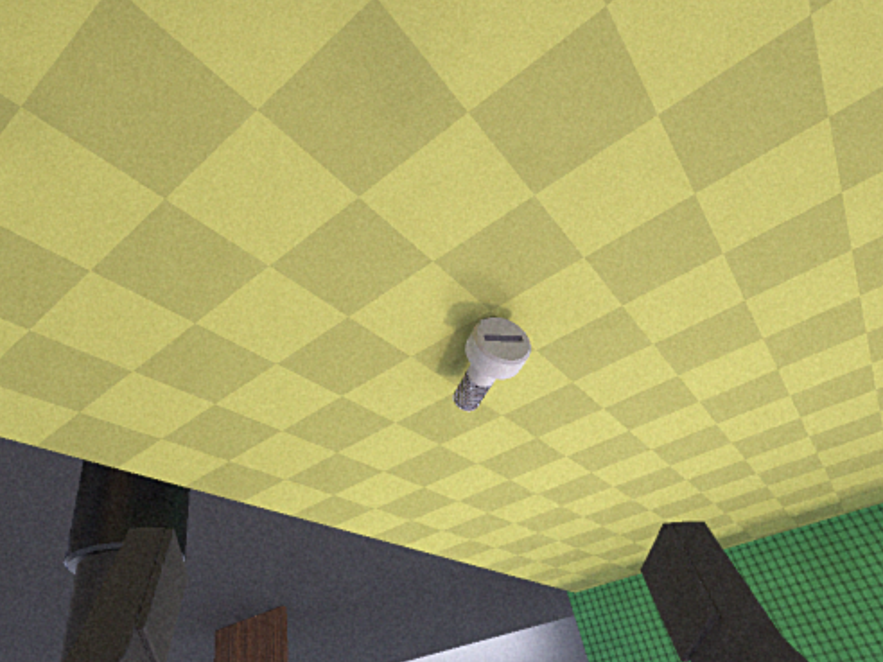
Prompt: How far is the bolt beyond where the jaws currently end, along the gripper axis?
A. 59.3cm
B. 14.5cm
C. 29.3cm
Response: B

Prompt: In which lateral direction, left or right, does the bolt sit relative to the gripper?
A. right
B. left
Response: A

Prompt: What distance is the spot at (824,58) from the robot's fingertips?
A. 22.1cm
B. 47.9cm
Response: A

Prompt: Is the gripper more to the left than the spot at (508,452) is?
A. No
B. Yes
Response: B

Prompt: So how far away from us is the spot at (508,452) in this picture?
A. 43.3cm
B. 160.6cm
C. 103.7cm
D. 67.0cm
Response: A

